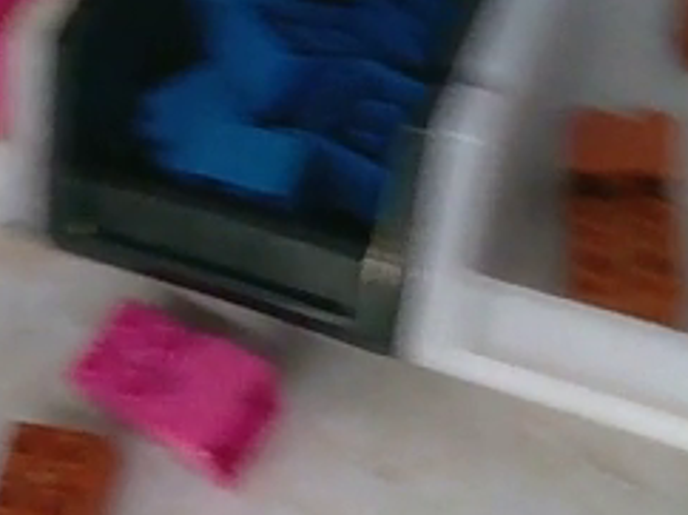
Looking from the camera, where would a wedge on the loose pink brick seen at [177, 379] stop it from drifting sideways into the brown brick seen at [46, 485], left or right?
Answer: left
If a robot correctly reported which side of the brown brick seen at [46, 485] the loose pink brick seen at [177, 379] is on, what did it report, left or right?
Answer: right
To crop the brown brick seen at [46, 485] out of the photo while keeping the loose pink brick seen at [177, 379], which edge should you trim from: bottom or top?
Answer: bottom
